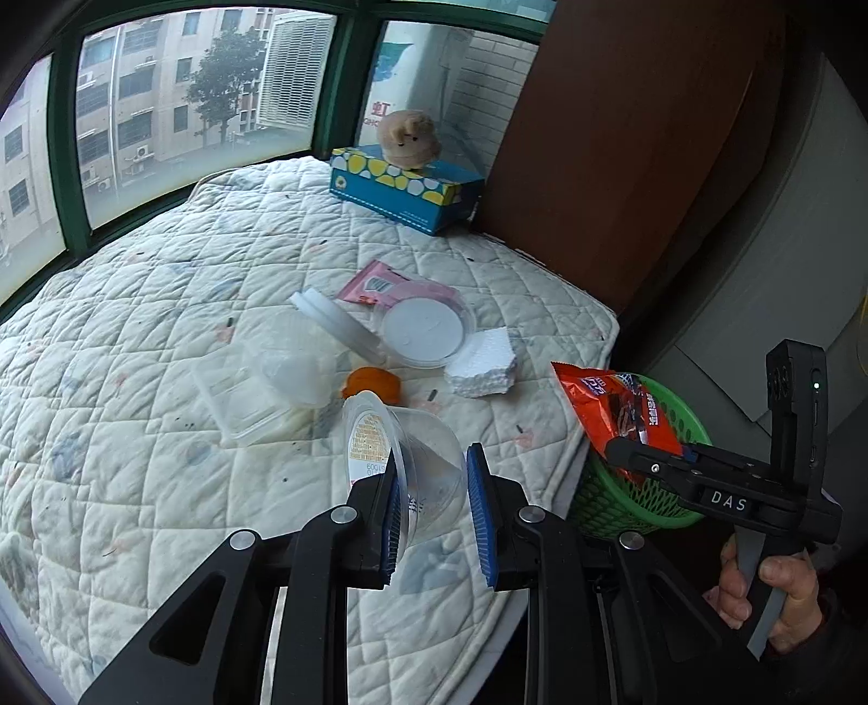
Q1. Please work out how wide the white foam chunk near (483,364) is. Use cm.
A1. 6.5 centimetres

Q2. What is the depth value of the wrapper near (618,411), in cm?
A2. 20.5 centimetres

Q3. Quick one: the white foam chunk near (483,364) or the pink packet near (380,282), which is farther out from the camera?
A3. the pink packet

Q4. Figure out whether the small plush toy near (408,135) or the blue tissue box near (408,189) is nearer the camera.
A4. the small plush toy

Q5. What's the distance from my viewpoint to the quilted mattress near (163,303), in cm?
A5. 28.5 centimetres

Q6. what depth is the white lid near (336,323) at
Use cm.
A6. 22.8 centimetres

